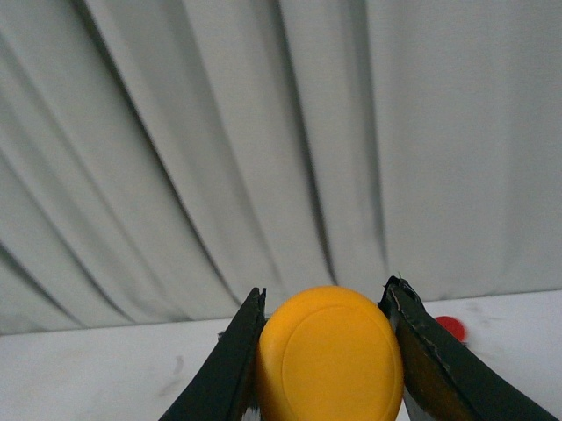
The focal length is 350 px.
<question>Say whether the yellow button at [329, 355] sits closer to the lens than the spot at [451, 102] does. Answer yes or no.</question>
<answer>Yes</answer>
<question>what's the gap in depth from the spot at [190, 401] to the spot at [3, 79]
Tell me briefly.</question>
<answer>By about 0.323 meters.</answer>
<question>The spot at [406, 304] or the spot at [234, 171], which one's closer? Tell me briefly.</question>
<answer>The closer one is the spot at [406, 304].</answer>
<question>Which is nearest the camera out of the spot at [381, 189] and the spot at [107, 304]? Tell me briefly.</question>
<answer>The spot at [381, 189], I think.</answer>
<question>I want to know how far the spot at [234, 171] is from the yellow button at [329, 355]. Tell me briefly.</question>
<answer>They're about 0.349 meters apart.</answer>
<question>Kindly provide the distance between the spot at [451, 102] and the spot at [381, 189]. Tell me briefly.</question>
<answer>My estimate is 0.109 meters.</answer>
